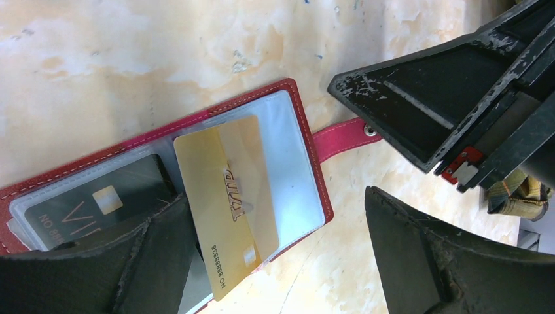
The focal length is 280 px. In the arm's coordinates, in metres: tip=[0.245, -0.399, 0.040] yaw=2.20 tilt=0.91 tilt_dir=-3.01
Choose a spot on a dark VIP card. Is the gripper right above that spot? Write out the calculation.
Dark VIP card: pixel (133, 190)
Going straight down, the gripper lands at: (261, 185)
Gap right in the picture: about -0.068 m
Gap up in the picture: about 0.005 m
Picture right, in the arm's axes = (cos(yaw), sin(yaw)) = (cos(2.20), sin(2.20)) = (-0.589, 0.808)
Picture up, in the arm's axes = (-sin(yaw), cos(yaw)) = (-0.808, -0.589)
Move = gap right * picture right + gap up * picture up = -0.068 * (-0.589, 0.808) + 0.005 * (-0.808, -0.589) = (0.036, -0.058) m
Target = tip + move = (0.245, -0.399) + (0.036, -0.058) = (0.281, -0.457) m
Distance to move = sqrt(0.036^2 + (-0.058)^2) = 0.068 m
Lined up (within 0.02 m)? 0.068 >= 0.02, so no
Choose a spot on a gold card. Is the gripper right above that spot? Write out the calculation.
Gold card: pixel (224, 183)
Going straight down, the gripper lands at: (261, 185)
Gap right in the picture: about -0.027 m
Gap up in the picture: about 0.006 m
Picture right, in the arm's axes = (cos(yaw), sin(yaw)) = (cos(2.20), sin(2.20)) = (-0.589, 0.808)
Picture up, in the arm's axes = (-sin(yaw), cos(yaw)) = (-0.808, -0.589)
Move = gap right * picture right + gap up * picture up = -0.027 * (-0.589, 0.808) + 0.006 * (-0.808, -0.589) = (0.011, -0.025) m
Target = tip + move = (0.245, -0.399) + (0.011, -0.025) = (0.256, -0.424) m
Distance to move = sqrt(0.011^2 + (-0.025)^2) = 0.027 m
Lined up (within 0.02 m)? 0.027 >= 0.02, so no
